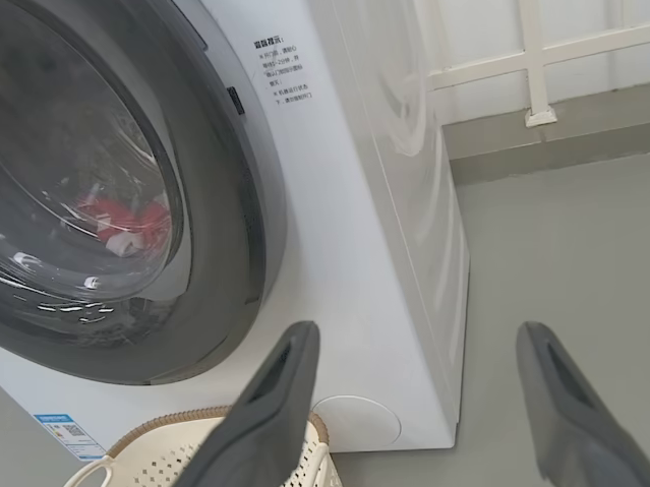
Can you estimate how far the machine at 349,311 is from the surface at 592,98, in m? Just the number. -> 1.151
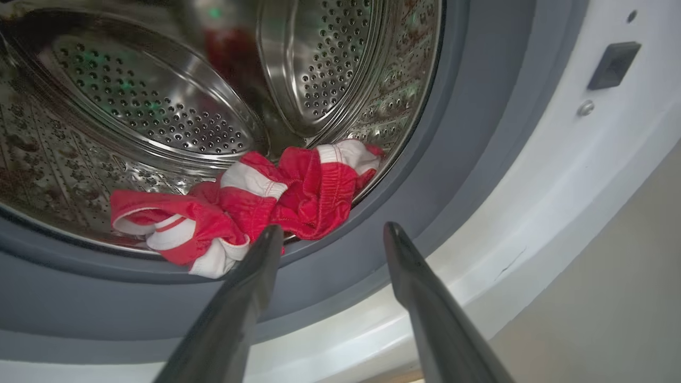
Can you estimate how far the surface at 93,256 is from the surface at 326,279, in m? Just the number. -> 0.182
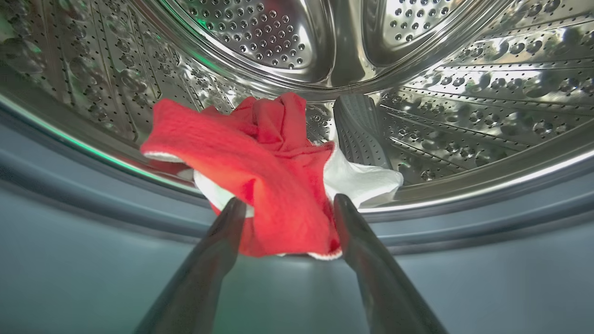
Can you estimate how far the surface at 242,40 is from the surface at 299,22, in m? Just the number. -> 0.088
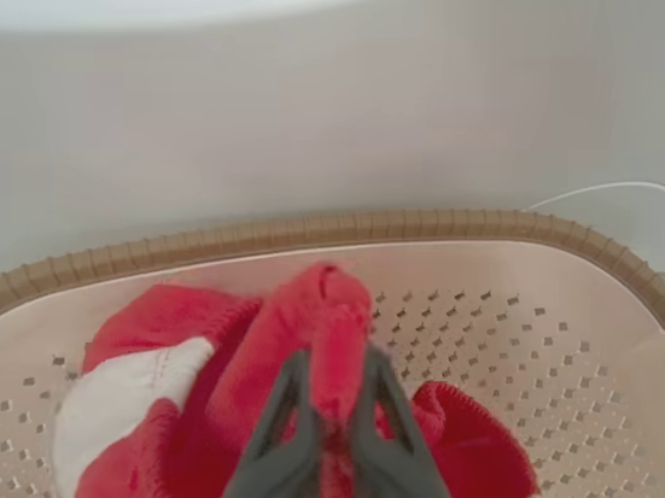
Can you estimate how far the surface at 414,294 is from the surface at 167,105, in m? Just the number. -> 0.144
